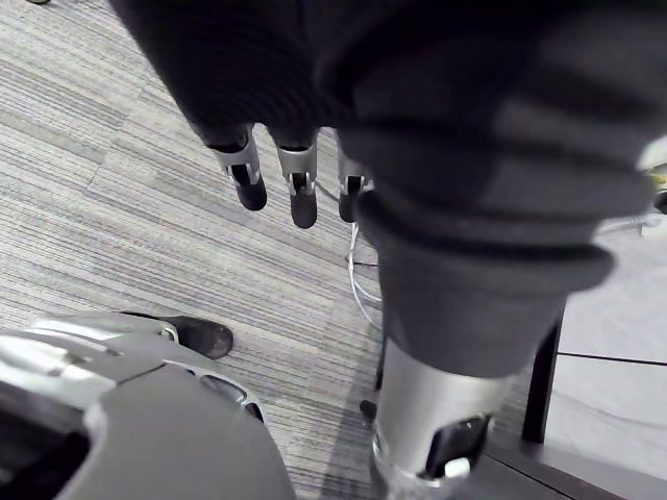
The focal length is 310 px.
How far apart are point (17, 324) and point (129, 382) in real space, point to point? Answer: 524 millimeters.
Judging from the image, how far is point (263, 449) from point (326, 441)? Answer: 503 millimeters.
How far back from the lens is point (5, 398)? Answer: 128 millimeters.
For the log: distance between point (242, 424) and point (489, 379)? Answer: 129 millimeters.
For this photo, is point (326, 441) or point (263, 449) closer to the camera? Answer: Point (263, 449).
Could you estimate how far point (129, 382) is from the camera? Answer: 143 millimeters.
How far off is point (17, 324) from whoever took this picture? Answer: 476 millimeters.
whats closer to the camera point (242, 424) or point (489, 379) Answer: Point (489, 379).
